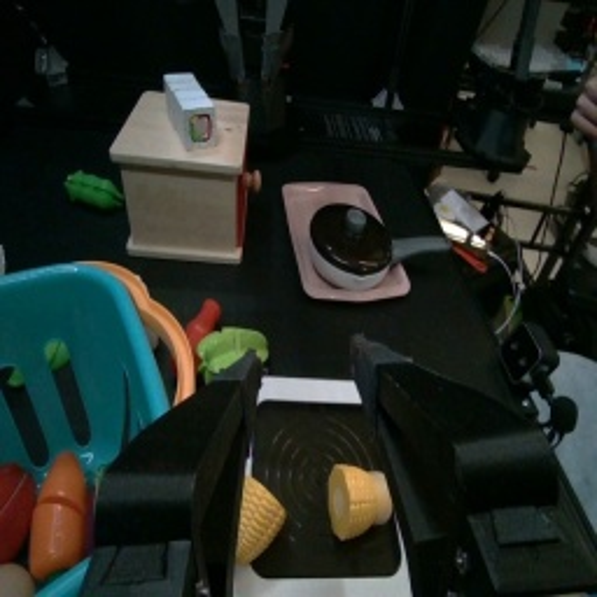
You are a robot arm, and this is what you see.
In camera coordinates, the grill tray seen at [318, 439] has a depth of 318 millimeters.
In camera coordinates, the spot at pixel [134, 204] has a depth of 410 millimeters.
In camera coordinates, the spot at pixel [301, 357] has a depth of 369 millimeters.
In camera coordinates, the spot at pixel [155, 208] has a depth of 412 millimeters.
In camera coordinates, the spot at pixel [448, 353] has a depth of 390 millimeters.
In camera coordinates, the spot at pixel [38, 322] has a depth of 240 millimeters.
